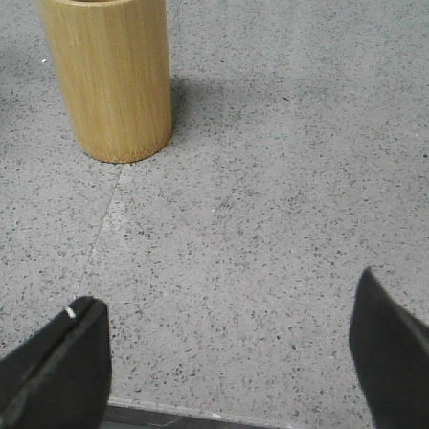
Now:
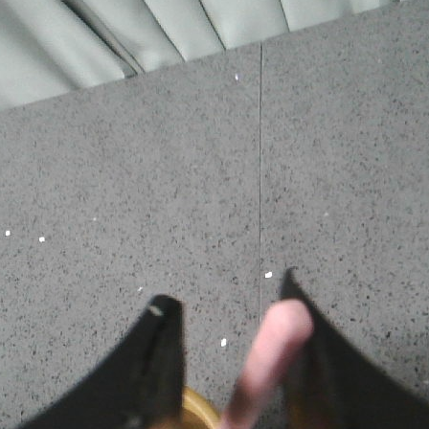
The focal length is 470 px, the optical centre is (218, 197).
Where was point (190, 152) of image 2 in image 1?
out of view
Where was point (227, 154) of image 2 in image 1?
out of view
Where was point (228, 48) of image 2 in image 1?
out of view
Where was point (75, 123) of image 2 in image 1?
out of view
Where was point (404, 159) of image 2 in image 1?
[278, 3]
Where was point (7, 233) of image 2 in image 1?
out of view
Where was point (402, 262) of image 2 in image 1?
[259, 43]
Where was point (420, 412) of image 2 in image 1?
on the gripper
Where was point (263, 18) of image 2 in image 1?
out of view
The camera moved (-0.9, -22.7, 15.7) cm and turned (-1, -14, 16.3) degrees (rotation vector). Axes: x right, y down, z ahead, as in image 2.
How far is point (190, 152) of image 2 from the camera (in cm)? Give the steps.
Same point in image 1: out of view, so can't triangulate
Depth ≈ 43.2 cm
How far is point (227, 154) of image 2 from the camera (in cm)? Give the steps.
Same point in image 1: out of view, so can't triangulate
Depth ≈ 41.4 cm
